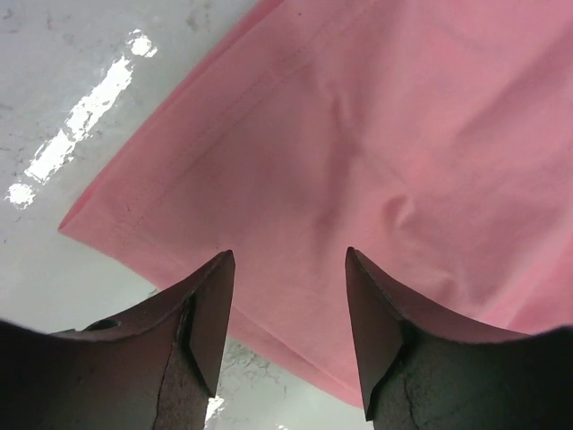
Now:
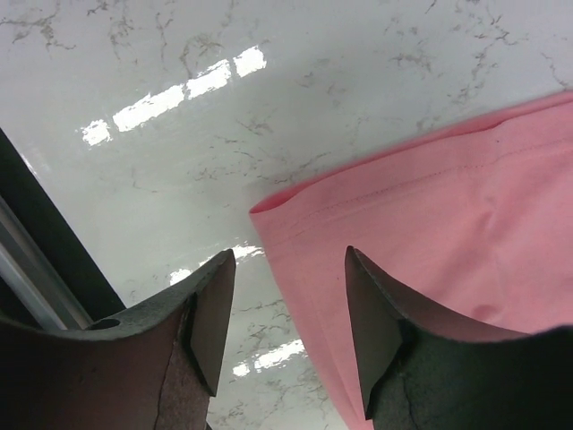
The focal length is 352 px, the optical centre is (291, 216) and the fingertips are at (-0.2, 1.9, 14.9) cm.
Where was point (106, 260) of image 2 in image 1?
out of view
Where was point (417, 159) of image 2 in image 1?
[224, 76]
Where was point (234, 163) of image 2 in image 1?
out of view
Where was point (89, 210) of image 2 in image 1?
out of view
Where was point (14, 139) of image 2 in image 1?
out of view
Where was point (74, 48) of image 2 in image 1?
out of view
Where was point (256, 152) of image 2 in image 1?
[11, 142]
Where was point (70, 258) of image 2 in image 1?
out of view
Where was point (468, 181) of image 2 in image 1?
[296, 75]
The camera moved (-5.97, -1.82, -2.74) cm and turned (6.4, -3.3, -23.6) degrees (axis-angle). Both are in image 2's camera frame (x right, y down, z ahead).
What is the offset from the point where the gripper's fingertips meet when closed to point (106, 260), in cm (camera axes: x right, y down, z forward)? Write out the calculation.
In image 1: out of view, so can't triangulate
Estimated depth ≈ 17.3 cm
Right of the camera = (x − centre x) × depth ÷ focal length = (106 − 291) × 17.3 ÷ 352 = -9.1 cm
Down from the camera = (y − centre y) × depth ÷ focal length = (260 − 216) × 17.3 ÷ 352 = 2.2 cm
Offset = (right, down, depth) − fingertips = (-9.1, 2.2, 17.3) − (-0.2, 1.9, 14.9) = (-8.9, 0.3, 2.4) cm
Between the fingers? no
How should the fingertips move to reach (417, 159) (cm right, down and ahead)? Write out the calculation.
In image 1: (224, 76)
Lens distortion: small
Corrected for the turn = (224, 76) rotated by (-6.4, 3.3, 23.6) degrees = (297, 109)
Parallax in x = 297 − 417 = -120 px
Pixels from centre = 297 − 291 = 6 px
Depth = (focal length × move right − pixels from centre × move ahead) ÷ parallax = (352 × (-5.97) − 6 × (-2.74)) ÷ (-120) = (-2101.44 − (-16.44)) ÷ (-120) = -2085 ÷ (-120) = 17.4 cm
Right of the camera = (x − centre x) × depth ÷ focal length = (417 − 291) × 17.4 ÷ 352 = 6.2 cm
Down from the camera = (y − centre y) × depth ÷ focal length = (159 − 216) × 17.4 ÷ 352 = -2.8 cm
Offset = (right, down, depth) − fingertips = (6.2, -2.8, 17.4) − (-0.2, 1.9, 14.9) = (6.4, -4.7, 2.5) cm
Between the fingers? no
